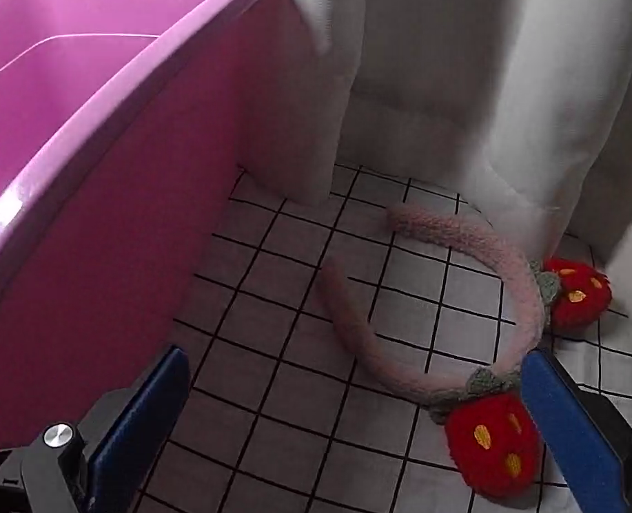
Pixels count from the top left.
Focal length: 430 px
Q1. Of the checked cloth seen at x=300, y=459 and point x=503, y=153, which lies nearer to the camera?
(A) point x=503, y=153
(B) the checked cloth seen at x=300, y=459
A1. B

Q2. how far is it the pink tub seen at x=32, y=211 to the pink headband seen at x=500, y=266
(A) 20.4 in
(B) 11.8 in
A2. B

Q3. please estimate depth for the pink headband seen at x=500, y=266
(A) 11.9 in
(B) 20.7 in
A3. A

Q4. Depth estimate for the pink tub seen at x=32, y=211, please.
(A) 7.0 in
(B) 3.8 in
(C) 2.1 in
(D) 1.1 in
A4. B

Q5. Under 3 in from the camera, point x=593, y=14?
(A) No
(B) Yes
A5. A

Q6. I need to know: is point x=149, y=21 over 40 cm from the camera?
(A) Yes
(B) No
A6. B

